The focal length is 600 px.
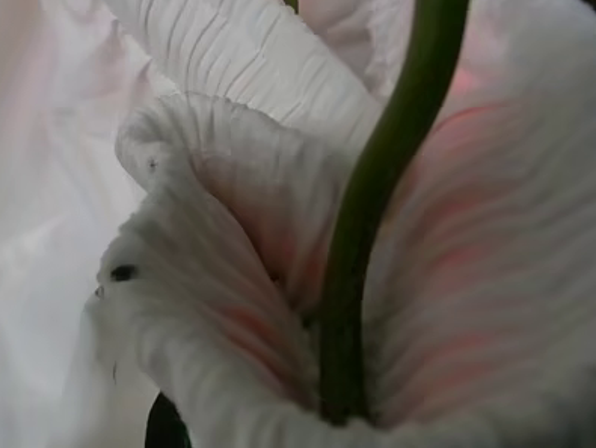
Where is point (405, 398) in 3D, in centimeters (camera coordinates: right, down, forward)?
(1.7, 2.9, 9.8)

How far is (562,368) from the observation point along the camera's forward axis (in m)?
0.09

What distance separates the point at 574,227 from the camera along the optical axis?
105 millimetres

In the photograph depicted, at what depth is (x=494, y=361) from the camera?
96 mm

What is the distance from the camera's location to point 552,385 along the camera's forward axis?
89 mm

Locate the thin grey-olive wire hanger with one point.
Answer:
(390, 157)

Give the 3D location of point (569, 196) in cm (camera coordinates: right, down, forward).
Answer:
(4.5, -0.4, 10.7)

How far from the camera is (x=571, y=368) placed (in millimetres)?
91

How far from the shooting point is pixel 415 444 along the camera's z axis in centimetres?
7.7

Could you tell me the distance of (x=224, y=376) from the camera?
8.3 centimetres

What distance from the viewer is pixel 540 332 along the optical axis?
97mm
